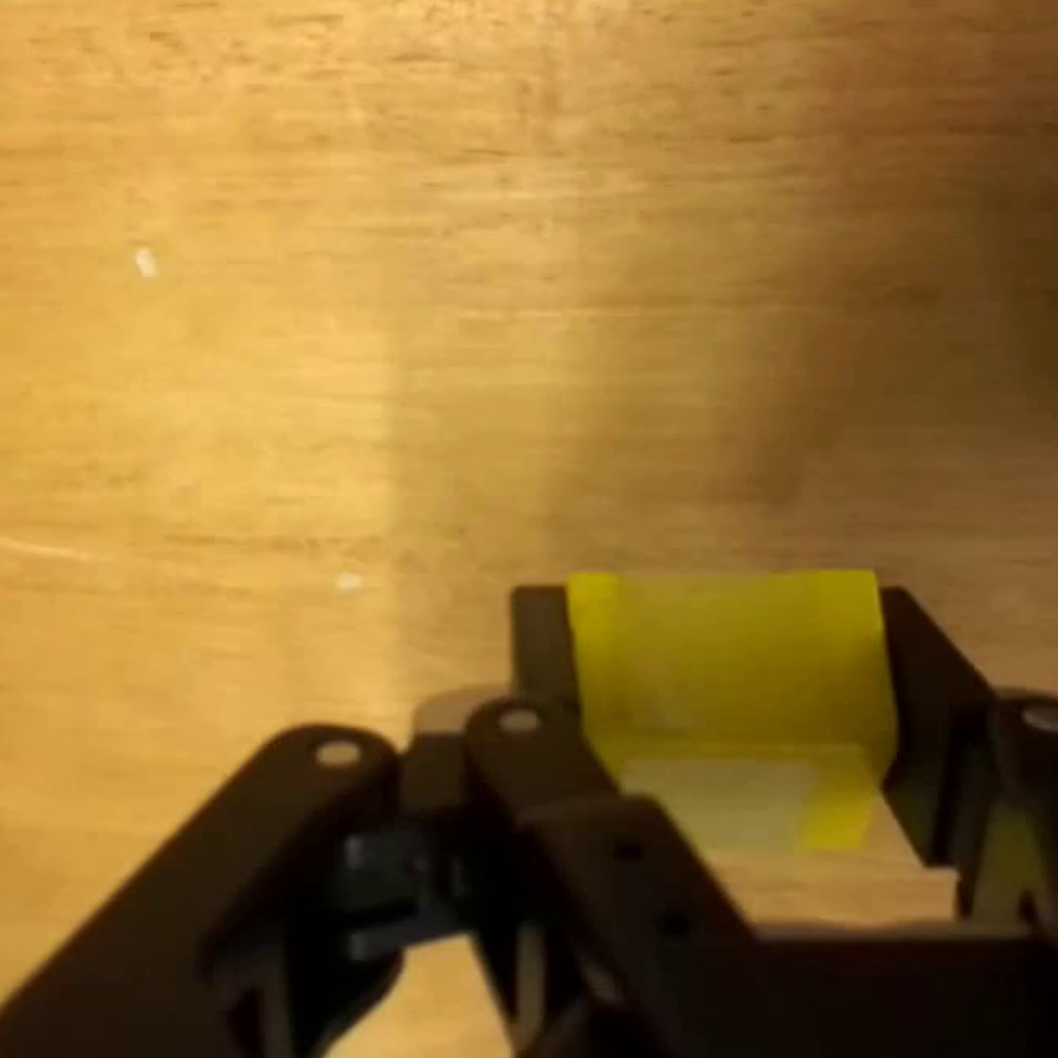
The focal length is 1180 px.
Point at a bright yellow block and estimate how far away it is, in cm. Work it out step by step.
Location: (728, 662)
Edges: (730, 577), (734, 846)
Size in pixels = √((734 − 730)² + (846 − 577)²) = 269 px
Real size ≈ 3.5 cm
Depth = focal length × real size ÷ size in pixels = 1180 × 3.5 ÷ 269 = 15.4 cm
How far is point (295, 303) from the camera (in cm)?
23.3
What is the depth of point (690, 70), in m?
0.212
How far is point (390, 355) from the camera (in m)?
0.235
